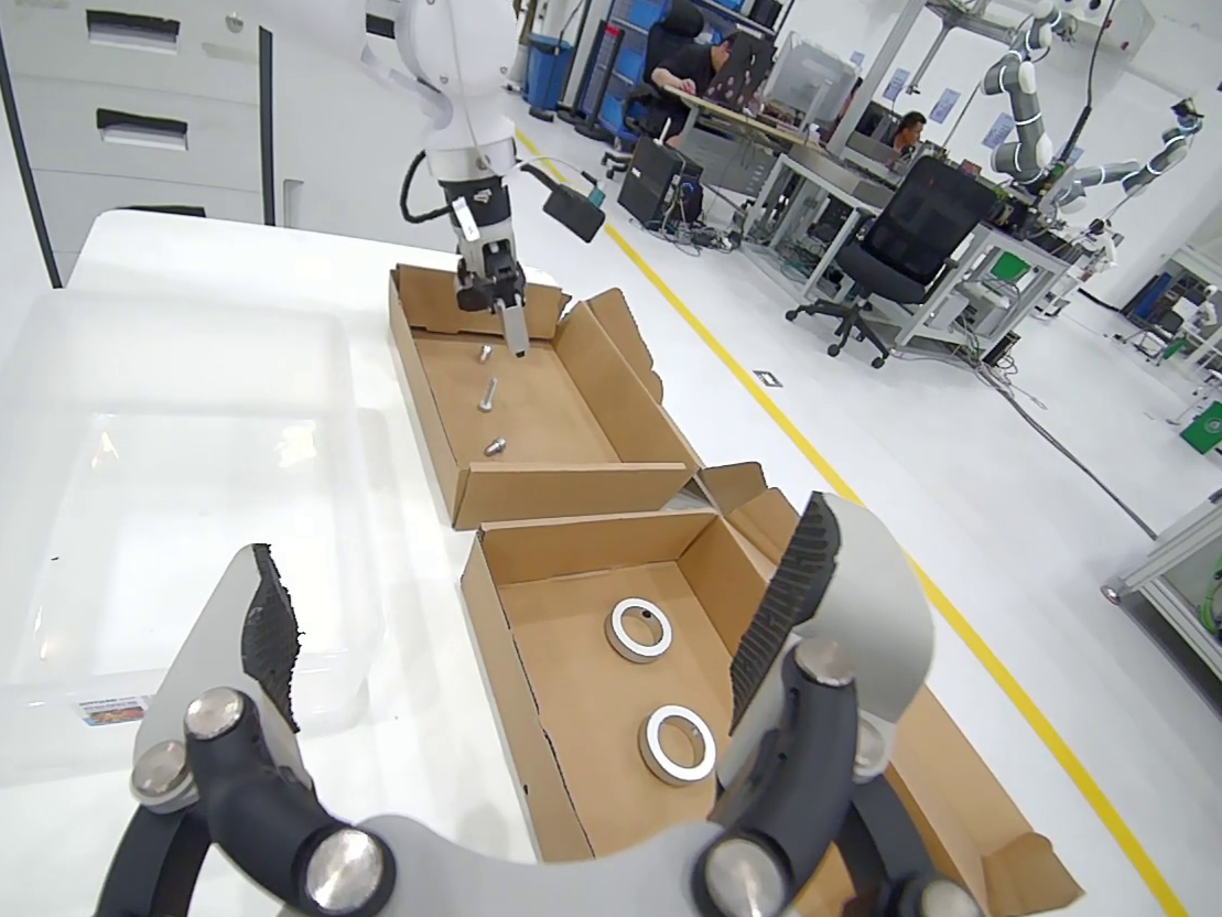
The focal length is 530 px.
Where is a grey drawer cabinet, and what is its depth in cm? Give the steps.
Location: (149, 106)
Endpoints: (11, 126), (266, 68)
Apparent size = sqrt((266 - 11)**2 + (126 - 68)**2) = 262 px
True size ~ 39.2 cm
Distance = focal length * true size / apparent size = 530 * 39.2 / 262 = 79.3 cm
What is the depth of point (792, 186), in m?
4.052
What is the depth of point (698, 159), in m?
3.728
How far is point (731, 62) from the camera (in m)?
3.460
